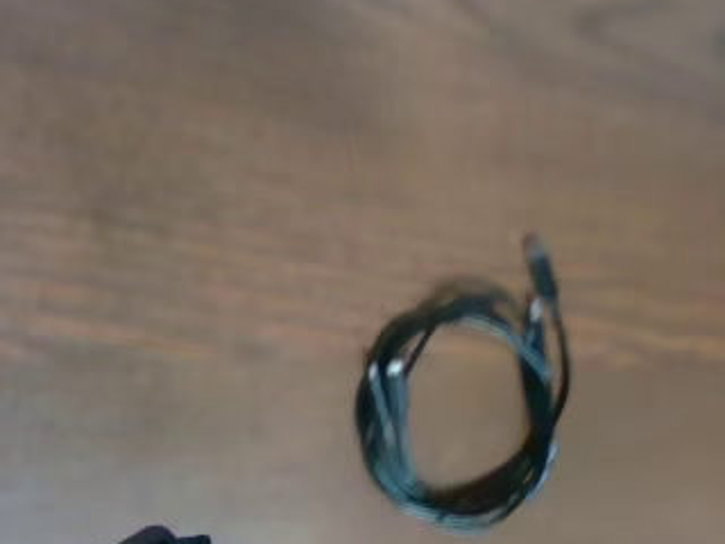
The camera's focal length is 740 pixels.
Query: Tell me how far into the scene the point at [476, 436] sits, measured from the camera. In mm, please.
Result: 443
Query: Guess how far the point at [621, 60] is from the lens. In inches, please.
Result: 21.0
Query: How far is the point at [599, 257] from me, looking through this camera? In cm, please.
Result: 49.5
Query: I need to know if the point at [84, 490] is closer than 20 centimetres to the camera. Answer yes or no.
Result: No
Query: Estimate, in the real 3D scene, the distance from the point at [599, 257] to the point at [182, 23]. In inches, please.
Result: 11.6
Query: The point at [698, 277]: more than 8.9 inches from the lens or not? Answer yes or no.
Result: Yes
